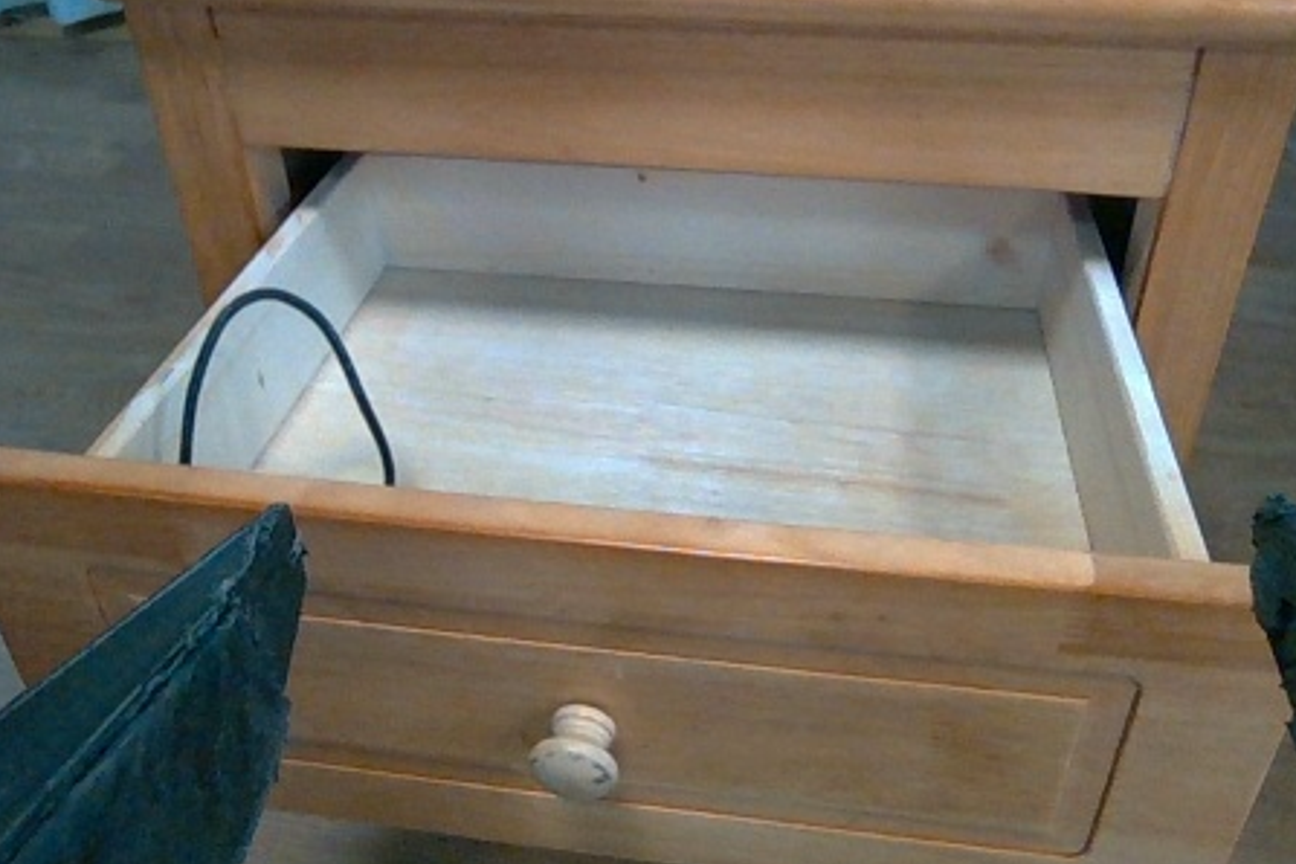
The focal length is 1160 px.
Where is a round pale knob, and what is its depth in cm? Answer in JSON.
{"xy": [575, 761], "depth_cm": 31.3}
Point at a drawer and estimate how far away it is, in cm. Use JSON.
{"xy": [787, 471], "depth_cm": 46.9}
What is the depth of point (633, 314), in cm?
56.0
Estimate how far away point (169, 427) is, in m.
0.40
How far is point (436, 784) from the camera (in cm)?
35.8
